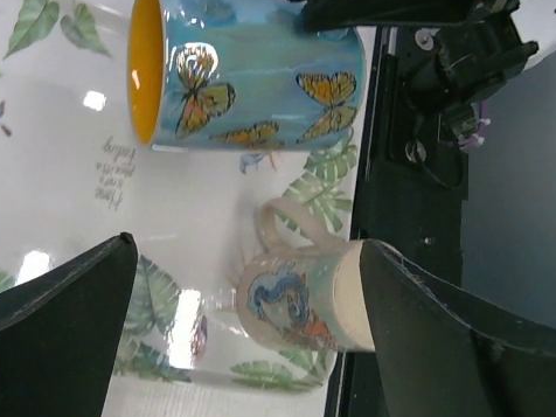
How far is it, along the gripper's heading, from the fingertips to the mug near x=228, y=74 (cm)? approx. 9.5 centimeters
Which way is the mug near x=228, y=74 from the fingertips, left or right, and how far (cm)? 1.1 centimeters left
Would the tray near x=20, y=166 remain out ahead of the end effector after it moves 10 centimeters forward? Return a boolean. true
